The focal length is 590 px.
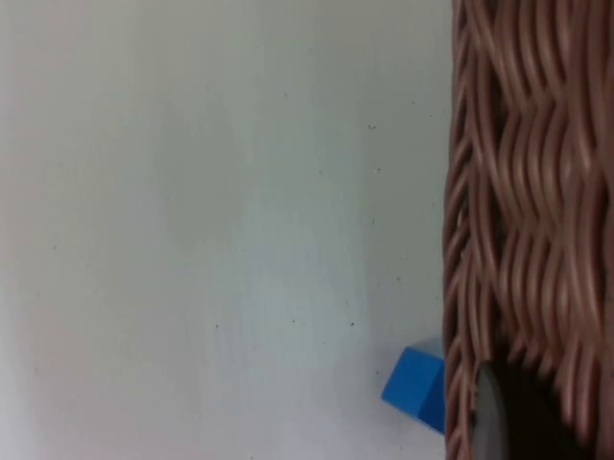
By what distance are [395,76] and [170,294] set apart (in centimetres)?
14.3

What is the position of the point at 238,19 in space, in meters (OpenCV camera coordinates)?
(-0.029, -0.088, 0.237)

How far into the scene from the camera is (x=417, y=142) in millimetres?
283

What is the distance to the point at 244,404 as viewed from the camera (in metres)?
0.248

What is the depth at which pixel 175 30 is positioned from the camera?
0.738ft

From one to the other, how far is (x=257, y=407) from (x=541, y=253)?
17.7cm

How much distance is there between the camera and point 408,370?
0.915 ft

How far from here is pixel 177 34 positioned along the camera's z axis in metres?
0.225

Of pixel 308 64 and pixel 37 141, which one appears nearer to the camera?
pixel 37 141

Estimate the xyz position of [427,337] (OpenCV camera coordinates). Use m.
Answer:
(0.058, 0.048, 0.293)

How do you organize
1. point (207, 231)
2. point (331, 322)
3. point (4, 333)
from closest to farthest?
point (4, 333), point (207, 231), point (331, 322)

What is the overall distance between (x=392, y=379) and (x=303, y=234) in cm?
8.5

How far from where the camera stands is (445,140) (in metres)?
0.291

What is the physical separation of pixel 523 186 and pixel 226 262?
0.512 ft

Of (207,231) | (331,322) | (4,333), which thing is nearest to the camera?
(4,333)

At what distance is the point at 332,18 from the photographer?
0.257 m

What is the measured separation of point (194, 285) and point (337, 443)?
102 mm

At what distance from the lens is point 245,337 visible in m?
0.246

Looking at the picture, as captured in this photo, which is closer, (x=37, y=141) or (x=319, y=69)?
(x=37, y=141)

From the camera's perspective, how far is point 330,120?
259mm

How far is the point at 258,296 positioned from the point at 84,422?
8.0 centimetres

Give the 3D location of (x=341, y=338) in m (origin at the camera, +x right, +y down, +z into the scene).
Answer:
(0.014, 0.045, 0.269)

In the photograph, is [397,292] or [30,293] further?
[397,292]
